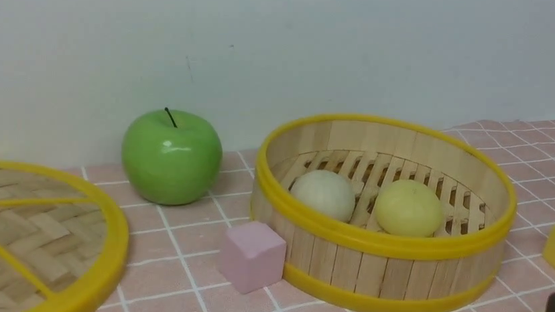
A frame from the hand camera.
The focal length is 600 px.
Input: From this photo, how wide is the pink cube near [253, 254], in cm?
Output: About 5.2 centimetres
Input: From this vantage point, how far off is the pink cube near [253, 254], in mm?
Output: About 417 millimetres
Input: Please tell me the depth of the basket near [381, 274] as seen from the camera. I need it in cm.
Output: About 42.1 centimetres
